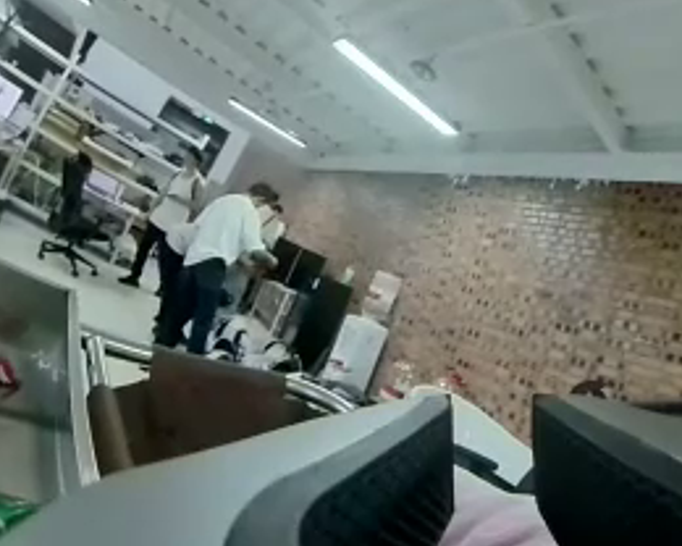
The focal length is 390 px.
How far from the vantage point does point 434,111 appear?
276.0 cm

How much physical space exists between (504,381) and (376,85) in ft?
9.558

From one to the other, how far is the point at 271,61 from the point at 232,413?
176.74 inches

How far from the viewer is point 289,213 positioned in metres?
6.745

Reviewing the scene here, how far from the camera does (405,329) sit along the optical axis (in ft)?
11.768

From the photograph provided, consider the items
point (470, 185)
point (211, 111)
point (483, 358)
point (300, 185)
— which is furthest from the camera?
point (300, 185)

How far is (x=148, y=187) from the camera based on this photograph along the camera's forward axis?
5.198 metres

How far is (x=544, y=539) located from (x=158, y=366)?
0.400 metres

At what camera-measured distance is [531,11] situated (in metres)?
1.552

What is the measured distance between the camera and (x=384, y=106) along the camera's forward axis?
404.0 centimetres

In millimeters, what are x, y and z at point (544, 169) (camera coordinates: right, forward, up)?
(1584, 2800, 812)

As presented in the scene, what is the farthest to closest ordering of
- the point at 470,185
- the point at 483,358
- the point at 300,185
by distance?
1. the point at 300,185
2. the point at 470,185
3. the point at 483,358

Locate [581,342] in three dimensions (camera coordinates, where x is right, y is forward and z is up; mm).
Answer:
(1441, 2188, -497)

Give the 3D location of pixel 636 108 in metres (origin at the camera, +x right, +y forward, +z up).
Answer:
(1.918, 1.987, 1.081)

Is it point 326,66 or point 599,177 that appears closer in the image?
point 599,177

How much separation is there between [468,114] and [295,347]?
2.774 metres

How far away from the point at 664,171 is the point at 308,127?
458.8 cm

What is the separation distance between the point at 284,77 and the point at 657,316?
4337 millimetres

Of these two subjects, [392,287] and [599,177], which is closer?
[599,177]

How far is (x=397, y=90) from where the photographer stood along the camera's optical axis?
2662mm

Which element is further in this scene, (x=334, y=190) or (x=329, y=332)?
(x=334, y=190)

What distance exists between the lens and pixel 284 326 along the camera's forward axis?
4468 mm

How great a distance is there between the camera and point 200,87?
4.997m
